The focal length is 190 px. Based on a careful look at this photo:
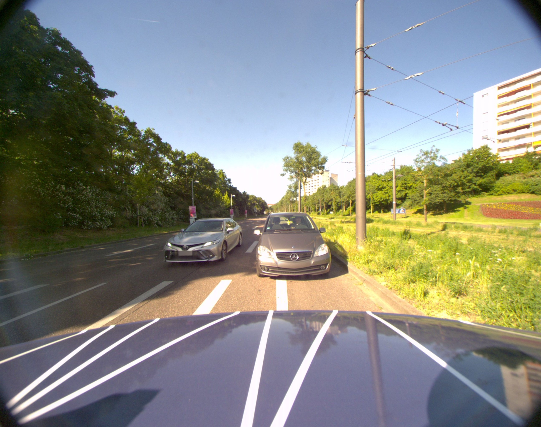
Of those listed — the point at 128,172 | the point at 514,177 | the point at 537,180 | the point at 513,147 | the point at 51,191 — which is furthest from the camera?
the point at 513,147

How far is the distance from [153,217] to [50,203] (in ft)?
25.9

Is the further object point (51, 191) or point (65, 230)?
point (51, 191)

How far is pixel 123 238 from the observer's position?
13.6 metres

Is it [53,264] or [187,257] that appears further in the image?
[53,264]

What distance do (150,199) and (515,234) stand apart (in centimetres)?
2769

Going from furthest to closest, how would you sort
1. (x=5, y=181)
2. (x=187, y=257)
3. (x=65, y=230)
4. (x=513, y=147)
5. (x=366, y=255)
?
1. (x=513, y=147)
2. (x=65, y=230)
3. (x=5, y=181)
4. (x=366, y=255)
5. (x=187, y=257)

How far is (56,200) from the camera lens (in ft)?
43.6

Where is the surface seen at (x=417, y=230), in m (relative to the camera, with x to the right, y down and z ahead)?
(11.70, 1.16, 15.20)

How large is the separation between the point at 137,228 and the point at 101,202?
3600 millimetres

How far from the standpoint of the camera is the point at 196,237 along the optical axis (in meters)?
6.58

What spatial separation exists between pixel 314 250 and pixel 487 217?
3941cm

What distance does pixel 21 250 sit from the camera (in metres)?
9.13

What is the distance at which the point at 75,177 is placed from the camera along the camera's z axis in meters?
15.8

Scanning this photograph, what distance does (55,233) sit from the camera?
11.7m

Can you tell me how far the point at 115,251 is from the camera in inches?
381

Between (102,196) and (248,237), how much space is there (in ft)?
48.8

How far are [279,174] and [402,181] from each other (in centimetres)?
4020

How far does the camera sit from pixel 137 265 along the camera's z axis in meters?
6.82

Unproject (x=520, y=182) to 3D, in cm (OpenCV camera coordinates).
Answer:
(4282, -575, 3262)

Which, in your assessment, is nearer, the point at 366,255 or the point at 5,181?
the point at 366,255

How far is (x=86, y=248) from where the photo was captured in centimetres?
1034

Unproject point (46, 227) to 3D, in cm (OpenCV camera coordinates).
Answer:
(-1359, 71, 1148)
